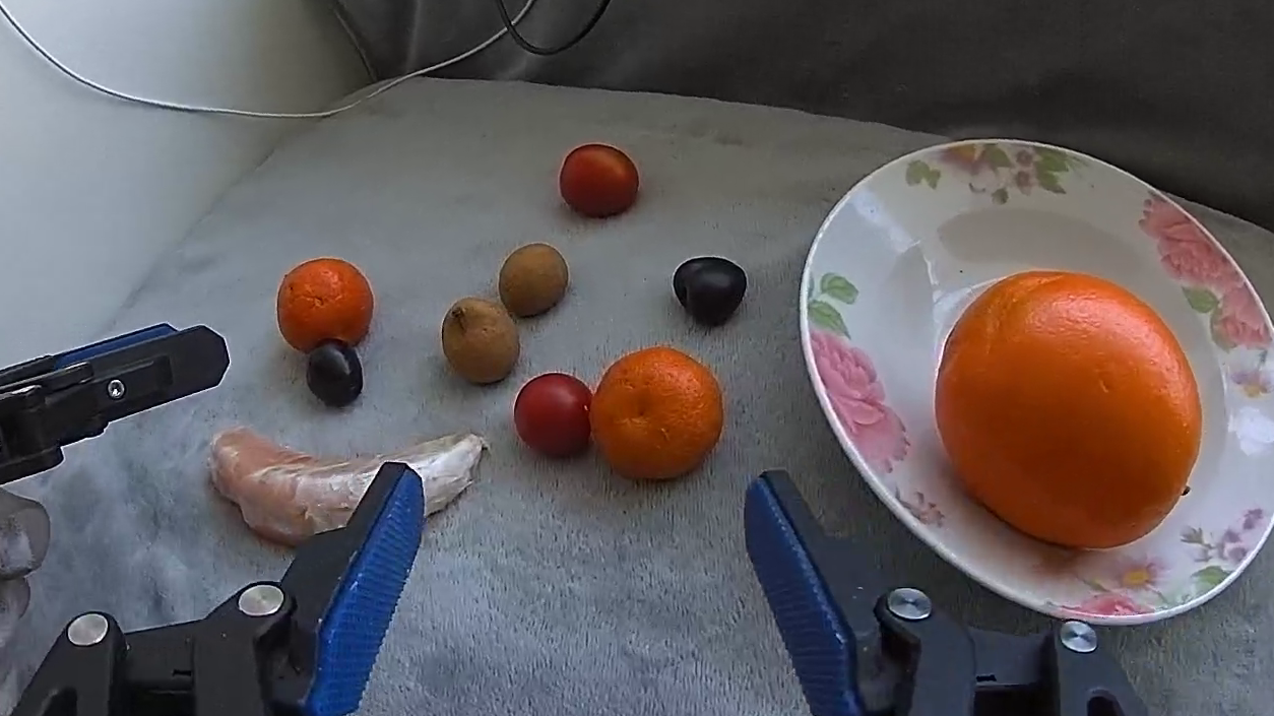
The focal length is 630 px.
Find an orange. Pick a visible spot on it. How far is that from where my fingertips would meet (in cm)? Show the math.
Where the fingertips would meet: at (583, 490), depth ≈ 12.9 cm
Orange: at (655, 403), depth ≈ 16.1 cm
Ahead = object depth − fingertip depth = 16.1 − 12.9 = 3.2 cm
Right of the fingertips ≈ 1.9 cm
Down from the fingertips ≈ -1.4 cm
Total distance = √(ahead² + right² + down²) = √(3.2² + 1.9² + (-1.4)²) = 4.0 cm
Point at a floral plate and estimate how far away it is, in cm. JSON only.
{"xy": [943, 219], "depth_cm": 19.3}
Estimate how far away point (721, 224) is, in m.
0.24
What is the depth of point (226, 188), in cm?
37.8
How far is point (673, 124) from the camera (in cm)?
29.6
